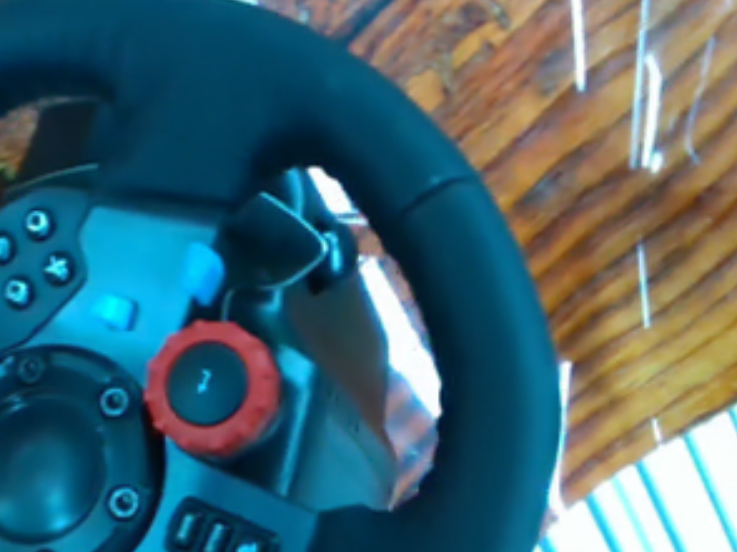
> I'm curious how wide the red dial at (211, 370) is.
3.5 centimetres
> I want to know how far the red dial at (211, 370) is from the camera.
29.5 centimetres
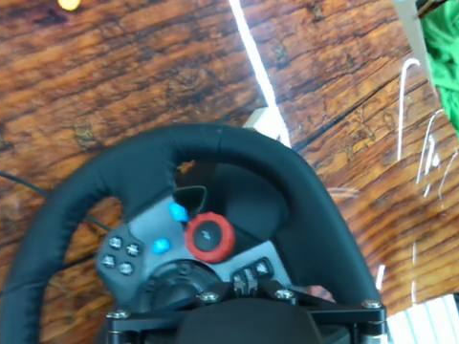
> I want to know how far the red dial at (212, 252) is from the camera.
30.6 centimetres
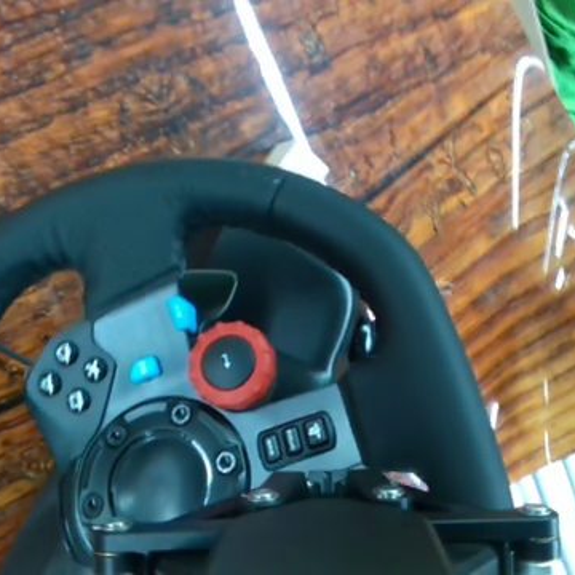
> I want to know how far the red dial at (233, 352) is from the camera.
29.4 centimetres
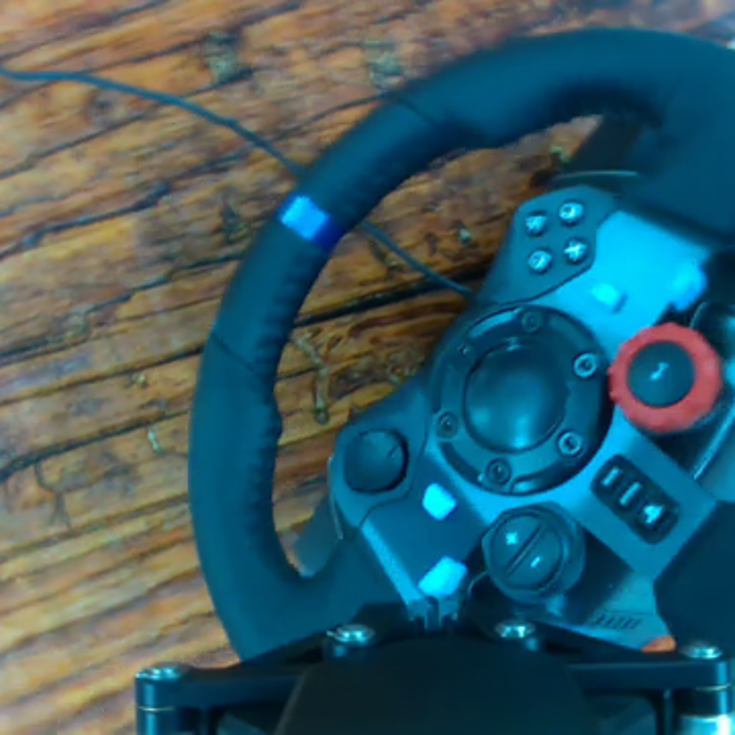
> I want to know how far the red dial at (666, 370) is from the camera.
30.0 centimetres
